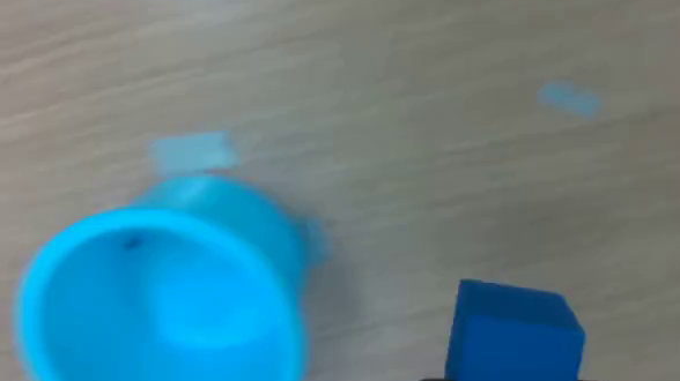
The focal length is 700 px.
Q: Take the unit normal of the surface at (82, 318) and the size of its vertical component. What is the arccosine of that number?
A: approx. 83 deg
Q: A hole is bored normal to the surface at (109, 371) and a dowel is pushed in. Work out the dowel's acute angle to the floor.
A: approx. 3 deg
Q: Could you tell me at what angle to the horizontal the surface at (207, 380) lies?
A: approx. 89 deg
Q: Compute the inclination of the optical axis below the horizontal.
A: approx. 70 deg
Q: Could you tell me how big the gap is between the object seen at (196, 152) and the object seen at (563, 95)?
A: approx. 128 millimetres
